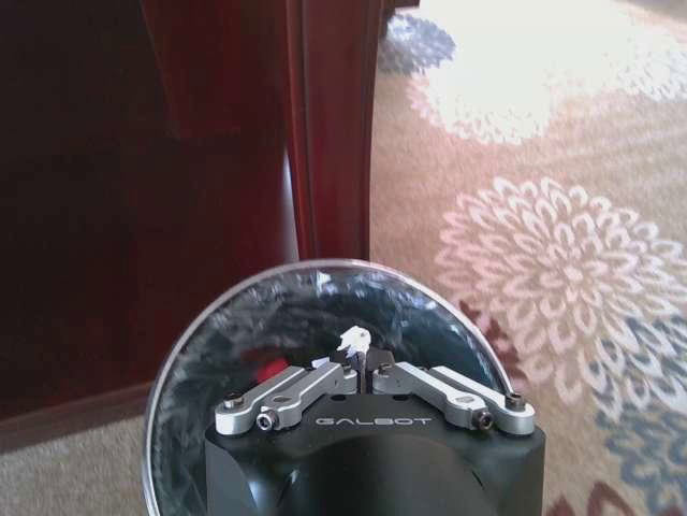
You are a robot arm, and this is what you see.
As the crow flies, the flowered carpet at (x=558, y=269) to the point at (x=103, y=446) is 695 mm.
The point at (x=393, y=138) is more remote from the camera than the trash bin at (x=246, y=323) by 566 mm.
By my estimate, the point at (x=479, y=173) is 823 mm from the camera.
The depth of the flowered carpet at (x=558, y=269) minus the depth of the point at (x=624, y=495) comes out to 203 mm.
